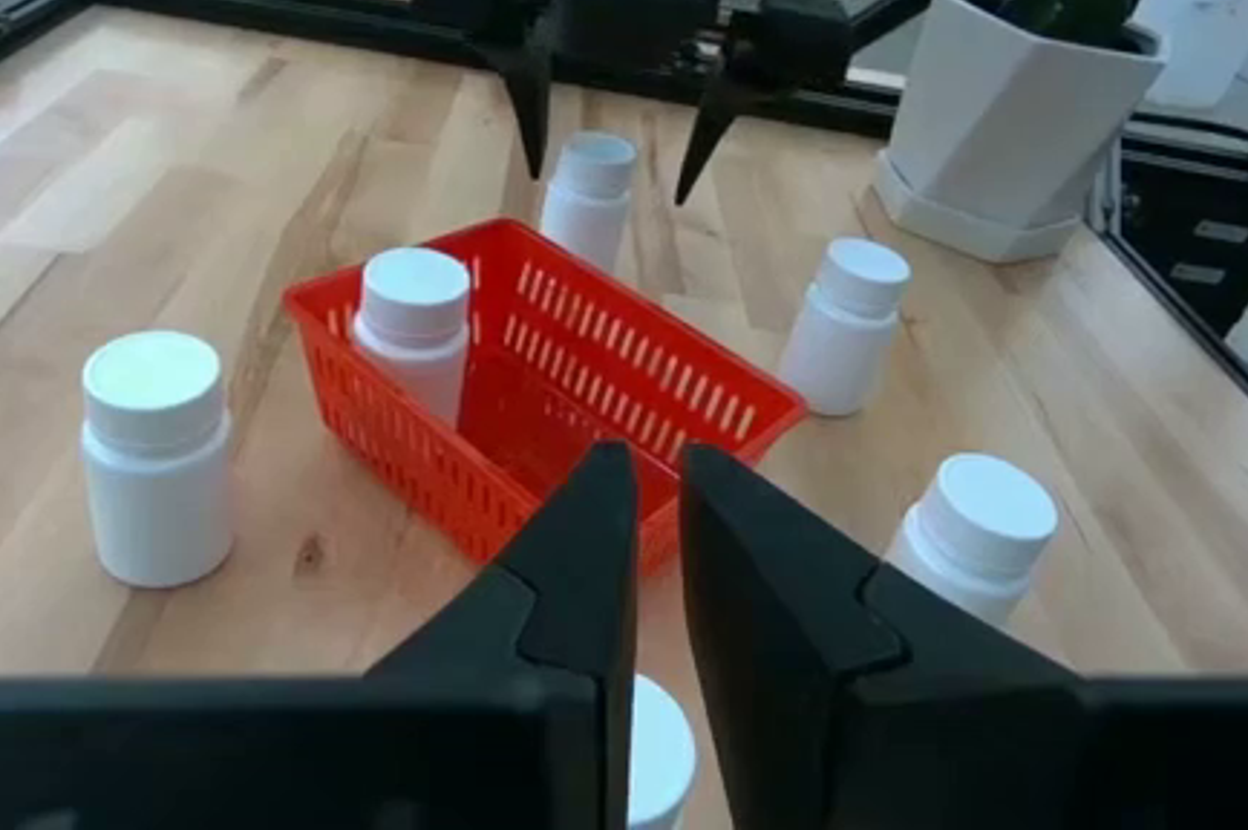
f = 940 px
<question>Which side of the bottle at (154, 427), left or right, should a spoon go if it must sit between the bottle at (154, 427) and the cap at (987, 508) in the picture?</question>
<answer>Right</answer>
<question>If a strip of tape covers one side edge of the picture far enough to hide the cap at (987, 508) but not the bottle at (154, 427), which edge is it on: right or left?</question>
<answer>Right</answer>
